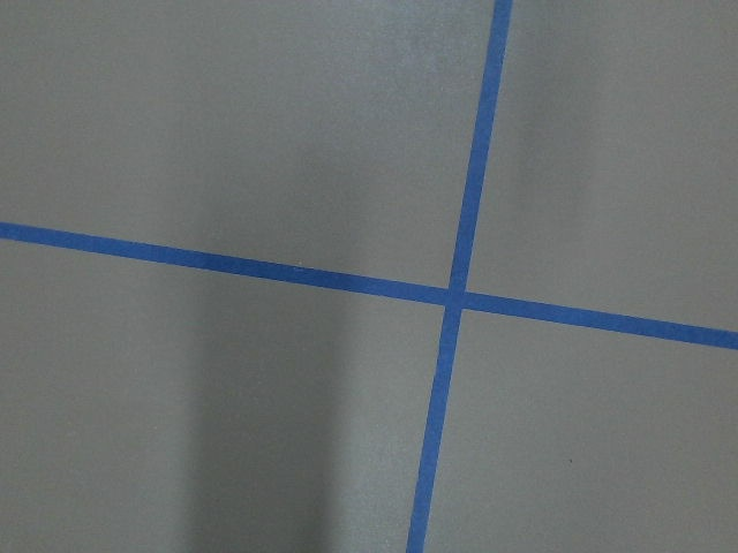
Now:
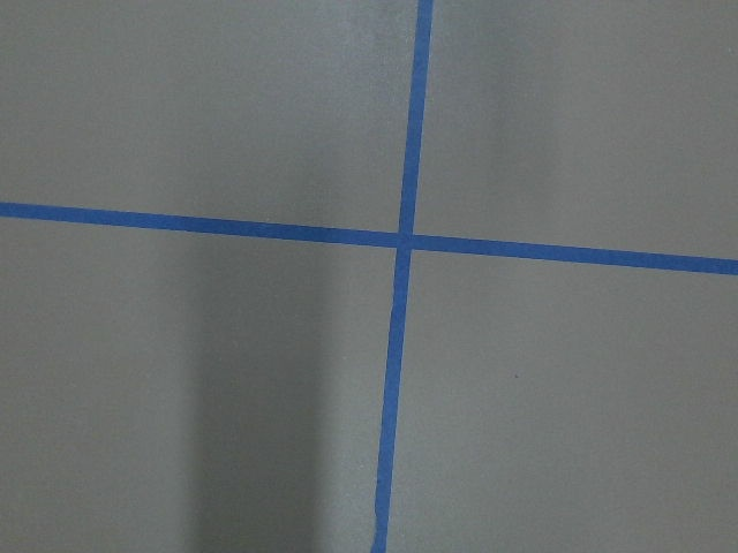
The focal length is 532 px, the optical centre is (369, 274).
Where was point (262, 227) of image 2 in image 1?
[293, 271]
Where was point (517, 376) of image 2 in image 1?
[571, 459]
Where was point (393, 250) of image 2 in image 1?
[441, 308]
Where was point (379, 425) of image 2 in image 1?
[411, 502]
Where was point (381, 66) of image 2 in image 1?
[442, 94]
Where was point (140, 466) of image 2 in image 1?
[141, 526]
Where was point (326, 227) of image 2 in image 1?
[367, 276]
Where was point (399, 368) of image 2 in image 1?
[438, 440]
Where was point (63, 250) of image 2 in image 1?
[68, 281]
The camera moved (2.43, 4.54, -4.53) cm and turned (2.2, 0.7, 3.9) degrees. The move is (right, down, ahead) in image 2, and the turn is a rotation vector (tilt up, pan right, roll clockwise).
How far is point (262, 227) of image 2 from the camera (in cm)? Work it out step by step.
Match in image 1: (293, 271)
Lens distortion: small
With the camera's turn undone = (293, 271) rotated by (-2.2, -0.7, -3.9) degrees = (287, 297)
Disparity in y = 297 - 227 = 70 px
Pixels from centre = 297 - 274 = 23 px
Depth = (focal length × move down - pixels from centre × move ahead) / disparity = (532 × 4.54 - 23 × (-4.53)) / 70 = (2415.28 - (-104.19)) / 70 = 2519.47 / 70 = 36.0 cm
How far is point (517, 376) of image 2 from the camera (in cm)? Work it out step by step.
Match in image 1: (571, 459)
Lens distortion: small
With the camera's turn undone = (571, 459) rotated by (-2.2, -0.7, -3.9) degrees = (579, 467)
Disparity in y = 467 - 376 = 91 px
Pixels from centre = 467 - 274 = 193 px
Depth = (focal length × move down - pixels from centre × move ahead) / disparity = (532 × 4.54 - 193 × (-4.53)) / 91 = (2415.28 - (-874.29)) / 91 = 3289.57 / 91 = 36.1 cm
